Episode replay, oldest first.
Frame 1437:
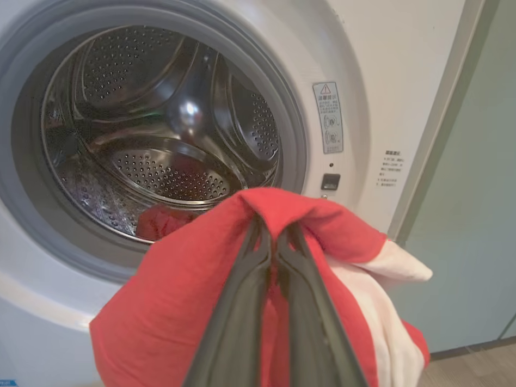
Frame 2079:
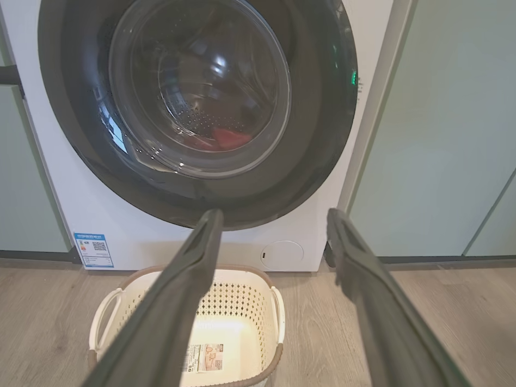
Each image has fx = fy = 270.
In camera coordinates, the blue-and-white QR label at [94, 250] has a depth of 26.4 in.
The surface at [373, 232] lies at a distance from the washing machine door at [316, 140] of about 13.5 in.
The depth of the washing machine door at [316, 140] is 18.7 in.
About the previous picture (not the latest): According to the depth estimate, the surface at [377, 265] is 4.3 in from the camera.
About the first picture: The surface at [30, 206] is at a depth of 11.8 in.
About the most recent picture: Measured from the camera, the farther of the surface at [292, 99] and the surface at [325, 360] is the surface at [325, 360].
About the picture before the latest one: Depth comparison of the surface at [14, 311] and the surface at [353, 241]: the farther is the surface at [14, 311].
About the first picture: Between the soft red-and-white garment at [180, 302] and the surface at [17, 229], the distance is 12.6 in.
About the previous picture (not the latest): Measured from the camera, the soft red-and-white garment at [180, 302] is 3.9 in away.
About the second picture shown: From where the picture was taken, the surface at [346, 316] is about 25.7 in away.
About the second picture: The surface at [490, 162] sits 22.7 in from the camera.
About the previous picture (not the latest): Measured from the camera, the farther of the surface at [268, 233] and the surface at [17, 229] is the surface at [17, 229].
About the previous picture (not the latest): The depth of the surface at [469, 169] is 13.1 in.
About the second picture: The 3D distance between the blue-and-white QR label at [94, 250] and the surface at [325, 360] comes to 23.1 in.
